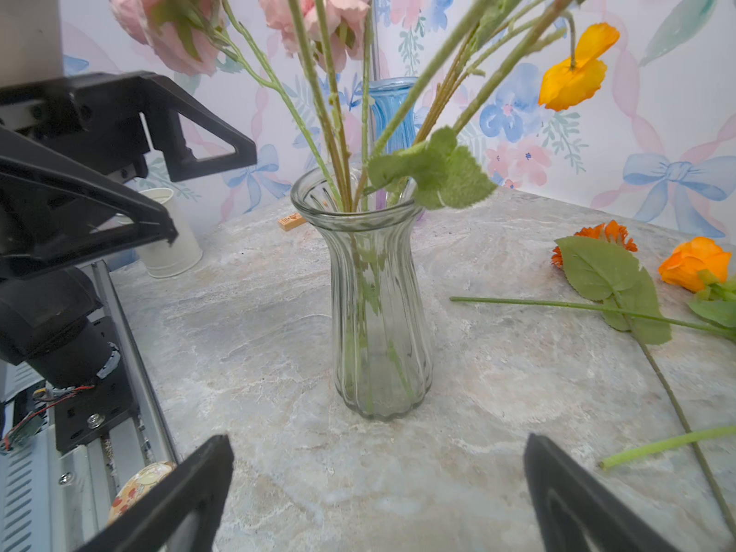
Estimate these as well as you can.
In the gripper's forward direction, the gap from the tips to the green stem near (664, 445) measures 120 millimeters.
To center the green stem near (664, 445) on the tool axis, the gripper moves 246 millimeters to the right and 157 millimeters down.
